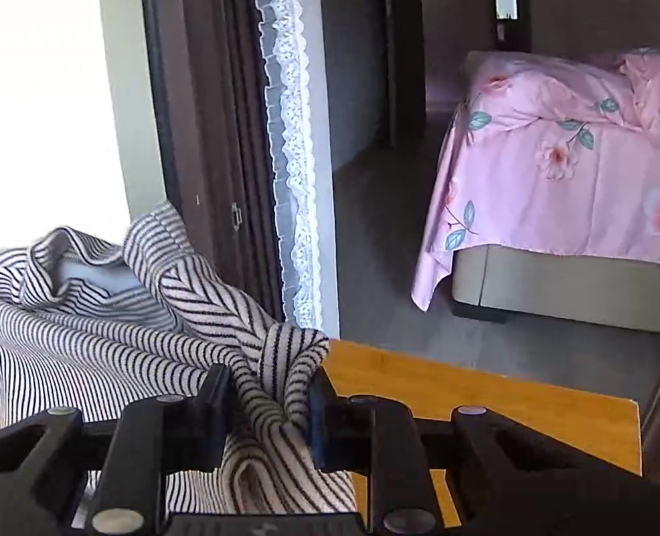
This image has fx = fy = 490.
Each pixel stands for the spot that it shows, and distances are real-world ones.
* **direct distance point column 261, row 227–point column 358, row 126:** 187.0 centimetres
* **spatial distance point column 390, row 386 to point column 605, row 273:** 98.7 centimetres
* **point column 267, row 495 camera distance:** 12.4 centimetres
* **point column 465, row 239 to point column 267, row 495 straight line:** 114.2 centimetres
